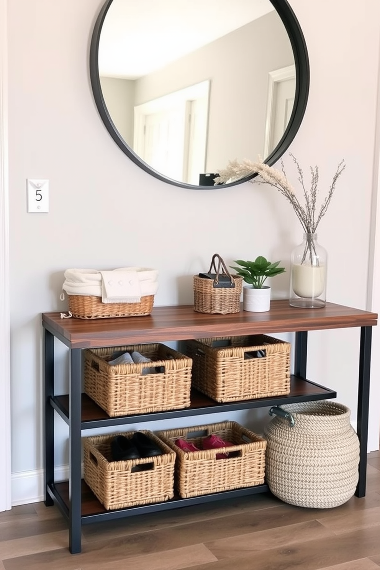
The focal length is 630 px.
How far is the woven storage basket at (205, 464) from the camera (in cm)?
221.1
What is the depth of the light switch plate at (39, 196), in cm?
220.7
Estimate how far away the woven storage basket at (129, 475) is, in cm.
208.4
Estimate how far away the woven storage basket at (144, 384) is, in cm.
207.0
